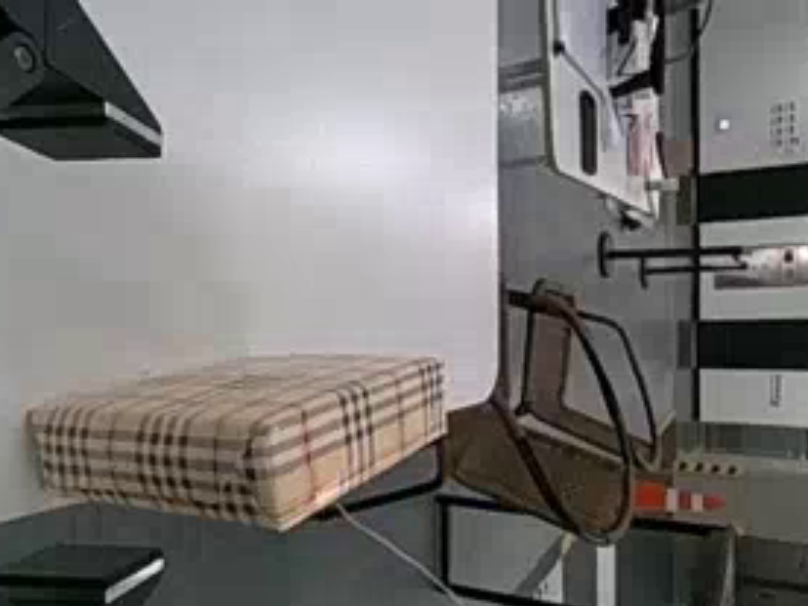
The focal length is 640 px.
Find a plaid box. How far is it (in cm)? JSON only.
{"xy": [241, 440], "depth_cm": 16.4}
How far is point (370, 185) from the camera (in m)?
0.396
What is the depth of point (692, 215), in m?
9.606
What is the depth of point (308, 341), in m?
0.343
